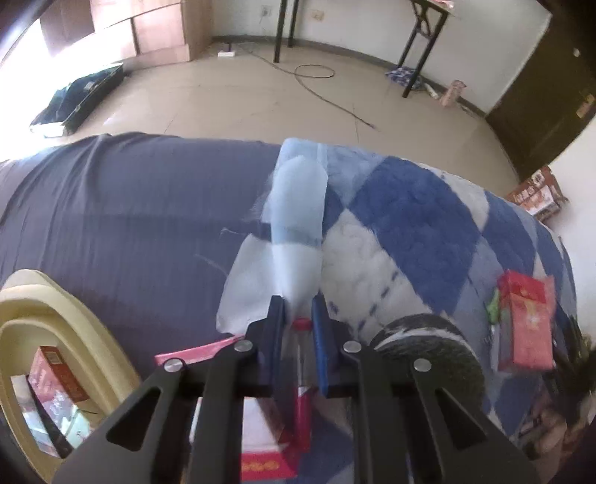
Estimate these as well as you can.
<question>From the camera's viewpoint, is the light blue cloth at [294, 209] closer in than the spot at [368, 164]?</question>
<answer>Yes</answer>
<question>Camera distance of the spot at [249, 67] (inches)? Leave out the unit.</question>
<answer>40.5</answer>
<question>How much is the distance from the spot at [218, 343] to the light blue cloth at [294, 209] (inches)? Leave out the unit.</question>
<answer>3.7</answer>
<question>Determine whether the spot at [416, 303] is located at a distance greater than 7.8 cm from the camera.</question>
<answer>Yes</answer>
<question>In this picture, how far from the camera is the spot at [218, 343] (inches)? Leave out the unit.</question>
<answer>4.2</answer>
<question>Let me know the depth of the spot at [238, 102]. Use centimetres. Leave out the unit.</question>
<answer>89.8</answer>
